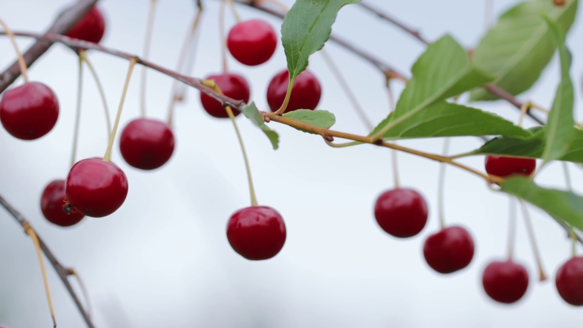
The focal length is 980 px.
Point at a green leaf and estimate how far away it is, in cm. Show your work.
Pixel: (453, 124)
Edges: (382, 135), (529, 132)
Size in pixels = sqrt((529 - 382)**2 + (135 - 132)**2) = 147 px
True size ~ 3.9 cm
Depth = focal length * true size / size in pixels = 980 * 3.9 / 147 = 26.0 cm
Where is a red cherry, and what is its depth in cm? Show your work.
Pixel: (95, 187)
Edges: (65, 183), (127, 191)
Size in pixels = sqrt((127 - 65)**2 + (191 - 183)**2) = 63 px
True size ~ 1.8 cm
Depth = focal length * true size / size in pixels = 980 * 1.8 / 63 = 28.0 cm
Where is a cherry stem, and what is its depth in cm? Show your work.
Pixel: (239, 137)
Edges: (214, 80), (256, 205)
Size in pixels = sqrt((256 - 214)**2 + (205 - 80)**2) = 132 px
True size ~ 3.9 cm
Depth = focal length * true size / size in pixels = 980 * 3.9 / 132 = 29.0 cm
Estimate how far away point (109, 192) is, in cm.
28.3
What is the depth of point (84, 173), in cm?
28.3
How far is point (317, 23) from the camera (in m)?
0.278
